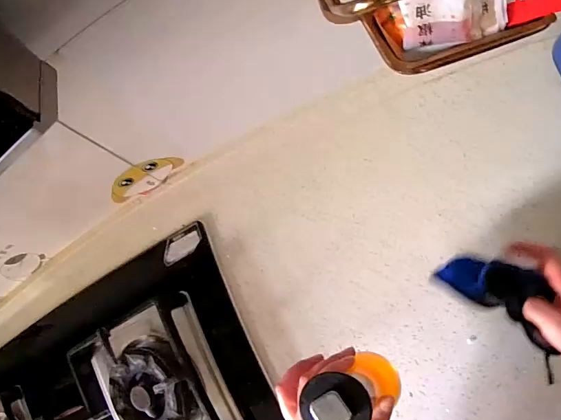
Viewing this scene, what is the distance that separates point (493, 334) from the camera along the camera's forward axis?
17.70 inches

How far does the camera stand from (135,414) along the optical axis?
547 millimetres

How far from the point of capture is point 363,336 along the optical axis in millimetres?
499

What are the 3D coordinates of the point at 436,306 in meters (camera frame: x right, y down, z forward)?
(0.185, 0.118, 0.478)

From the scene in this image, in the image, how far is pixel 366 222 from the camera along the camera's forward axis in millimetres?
525

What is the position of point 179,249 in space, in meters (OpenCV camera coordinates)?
(-0.145, 0.052, 0.583)

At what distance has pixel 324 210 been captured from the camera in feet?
1.79

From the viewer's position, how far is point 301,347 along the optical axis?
1.711 feet

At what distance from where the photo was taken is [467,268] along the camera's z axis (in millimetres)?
425

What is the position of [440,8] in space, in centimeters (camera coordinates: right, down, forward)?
(11.0, -15.5, 27.9)

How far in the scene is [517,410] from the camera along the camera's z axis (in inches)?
16.54

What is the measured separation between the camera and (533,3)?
11.29 inches
